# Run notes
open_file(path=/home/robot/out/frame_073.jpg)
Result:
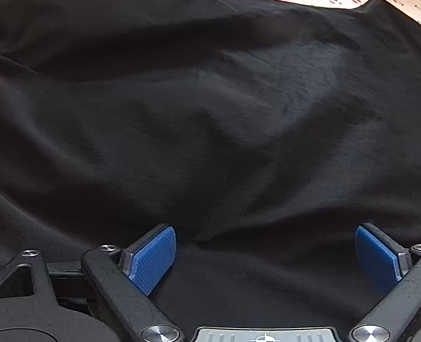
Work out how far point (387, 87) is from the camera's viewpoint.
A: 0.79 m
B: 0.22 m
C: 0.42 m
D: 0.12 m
B
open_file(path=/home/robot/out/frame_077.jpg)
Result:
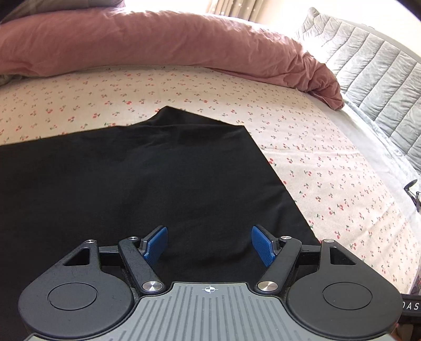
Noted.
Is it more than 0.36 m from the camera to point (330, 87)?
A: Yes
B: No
A
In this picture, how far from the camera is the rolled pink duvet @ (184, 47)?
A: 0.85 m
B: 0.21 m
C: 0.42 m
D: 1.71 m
C
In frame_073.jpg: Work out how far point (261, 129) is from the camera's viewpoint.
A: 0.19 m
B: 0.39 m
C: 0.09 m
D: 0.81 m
A
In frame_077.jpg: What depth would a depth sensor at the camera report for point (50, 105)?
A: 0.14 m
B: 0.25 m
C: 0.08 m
B
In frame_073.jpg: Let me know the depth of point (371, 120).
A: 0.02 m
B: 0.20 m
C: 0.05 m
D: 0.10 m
B
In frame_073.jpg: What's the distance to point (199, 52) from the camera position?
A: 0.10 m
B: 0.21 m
B
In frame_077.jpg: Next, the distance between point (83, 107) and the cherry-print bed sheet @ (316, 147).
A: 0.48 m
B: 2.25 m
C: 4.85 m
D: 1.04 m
A
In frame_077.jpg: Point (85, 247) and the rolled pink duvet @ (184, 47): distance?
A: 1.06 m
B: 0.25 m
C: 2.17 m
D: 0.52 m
D
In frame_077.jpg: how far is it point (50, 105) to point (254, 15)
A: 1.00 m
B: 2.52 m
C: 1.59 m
B
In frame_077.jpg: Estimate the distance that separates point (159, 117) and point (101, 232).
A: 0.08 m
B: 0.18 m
B
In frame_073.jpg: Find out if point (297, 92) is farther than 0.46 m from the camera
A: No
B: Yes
A
